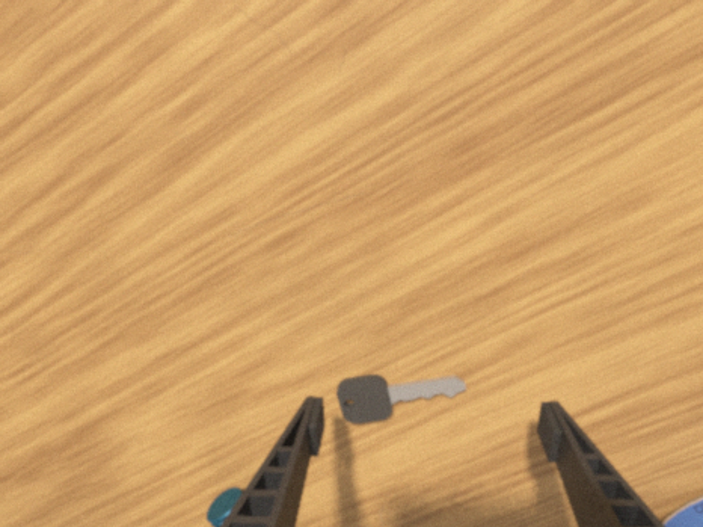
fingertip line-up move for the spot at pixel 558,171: right by 36 millimeters / up by 72 millimeters
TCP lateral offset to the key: left by 16 millimeters
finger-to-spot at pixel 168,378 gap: 98 millimeters
